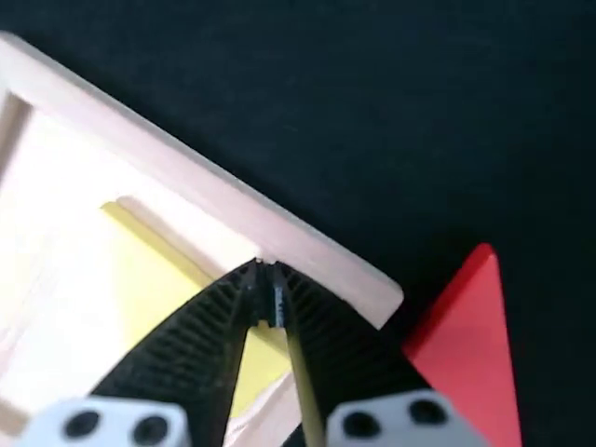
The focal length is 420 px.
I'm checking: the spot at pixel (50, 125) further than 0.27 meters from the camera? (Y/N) N
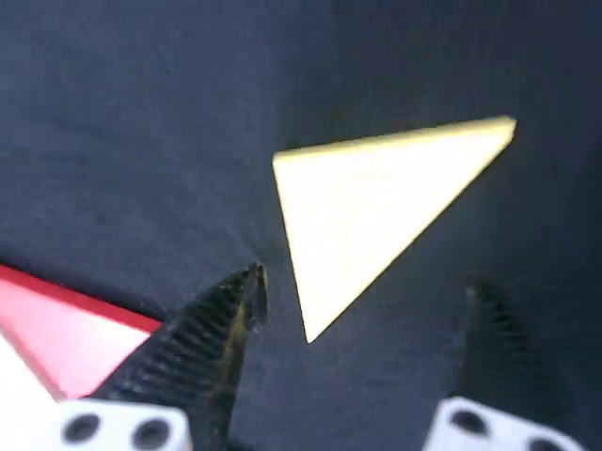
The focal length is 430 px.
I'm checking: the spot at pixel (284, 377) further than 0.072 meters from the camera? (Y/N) Y
